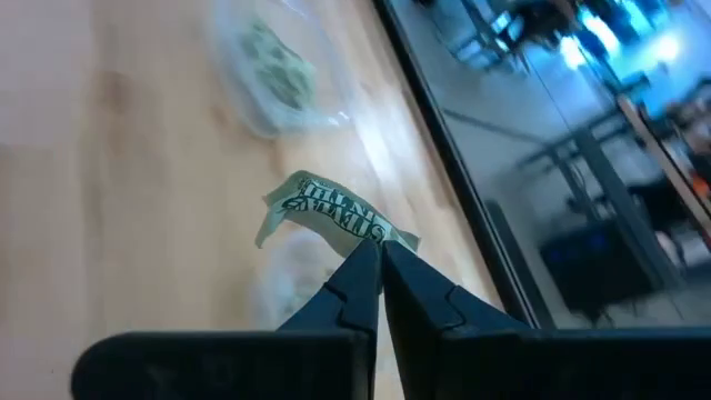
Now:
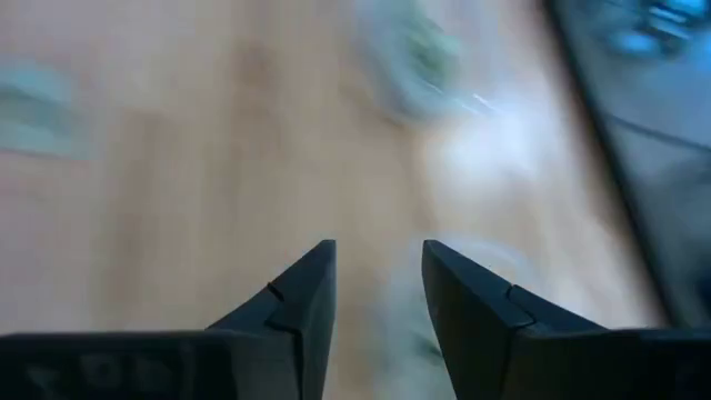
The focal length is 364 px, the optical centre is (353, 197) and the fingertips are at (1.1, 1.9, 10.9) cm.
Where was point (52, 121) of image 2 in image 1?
out of view
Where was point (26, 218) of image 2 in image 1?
out of view
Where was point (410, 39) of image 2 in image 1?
[268, 63]
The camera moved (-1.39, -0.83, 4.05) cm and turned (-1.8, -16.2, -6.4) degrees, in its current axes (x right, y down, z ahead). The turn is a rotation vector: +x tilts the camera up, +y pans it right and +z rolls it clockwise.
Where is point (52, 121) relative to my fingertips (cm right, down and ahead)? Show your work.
In image 1: out of view, so can't triangulate
Estimated depth: about 15.6 cm
Right of the camera: about -13.1 cm
Down from the camera: about -3.3 cm
From the fingertips = (right, down, depth) - fingertips = (-13.1, -3.3, 15.6) - (1.1, 1.9, 10.9) = (-14.2, -5.2, 4.7) cm
If I closed now, would that point be between the fingertips? no
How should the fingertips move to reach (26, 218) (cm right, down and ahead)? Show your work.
In image 1: out of view, so can't triangulate
Estimated depth: about 14.4 cm
Right of the camera: about -13.1 cm
Down from the camera: about 0.8 cm
From the fingertips = (right, down, depth) - fingertips = (-13.1, 0.8, 14.4) - (1.1, 1.9, 10.9) = (-14.2, -1.1, 3.5) cm
If I closed now, would that point be between the fingertips? no
